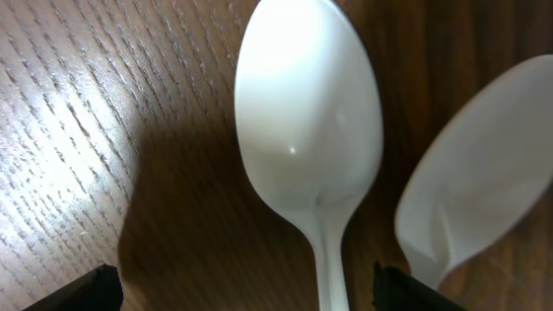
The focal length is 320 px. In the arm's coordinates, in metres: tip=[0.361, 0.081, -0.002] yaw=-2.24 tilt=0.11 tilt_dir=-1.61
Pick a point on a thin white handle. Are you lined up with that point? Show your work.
Thin white handle: at (332, 288)
Spot straight below the gripper: (239, 266)
Offset right in the picture ≈ 0.031 m
Offset up in the picture ≈ -0.010 m
Picture right, in the arm's axes = (cos(yaw), sin(yaw)) = (cos(-2.24), sin(-2.24)) = (-0.620, -0.784)
Picture up, in the arm's axes = (-sin(yaw), cos(yaw)) = (0.784, -0.620)
Move = offset right · picture right + offset up · picture up = 0.031 · (-0.620, -0.784) + (-0.010) · (0.784, -0.620) = (-0.027, -0.018) m
New position = tip + move = (0.361, 0.081) + (-0.027, -0.018) = (0.334, 0.063) m
Distance to move = √((-0.027)² + (-0.018)²) = 0.032 m
Lined up (within 0.02 m)? 0.032 ≥ 0.02, so no
